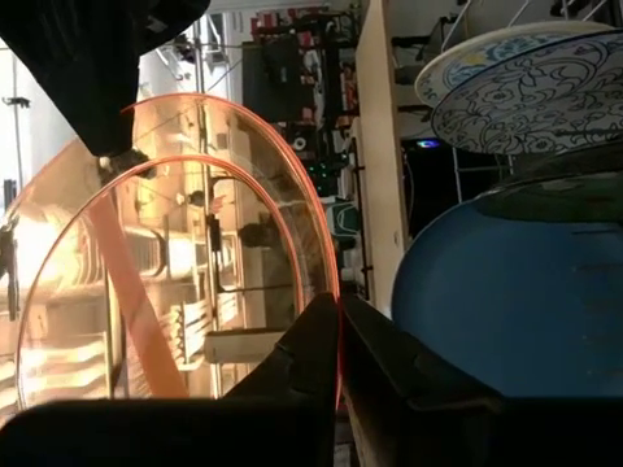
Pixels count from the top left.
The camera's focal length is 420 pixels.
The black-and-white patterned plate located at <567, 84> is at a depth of 35cm.
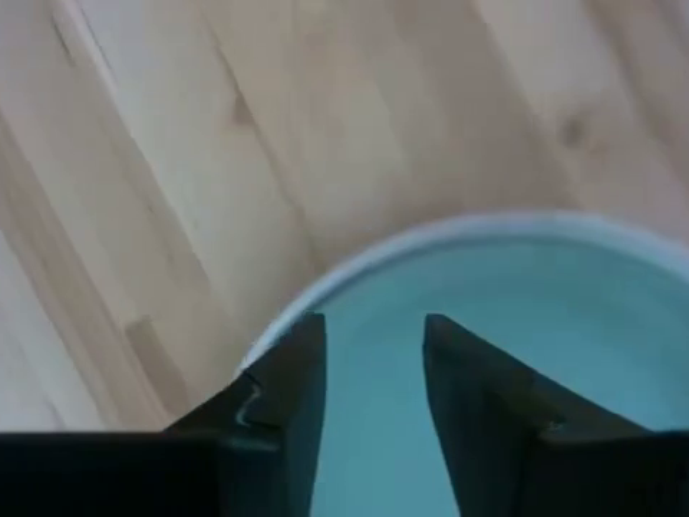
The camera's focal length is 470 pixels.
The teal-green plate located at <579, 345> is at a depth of 16cm.
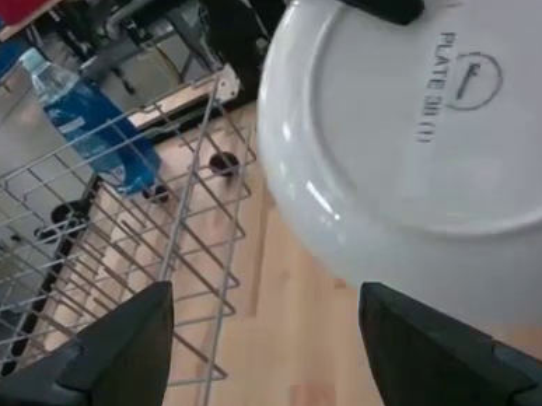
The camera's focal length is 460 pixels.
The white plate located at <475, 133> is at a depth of 20cm.
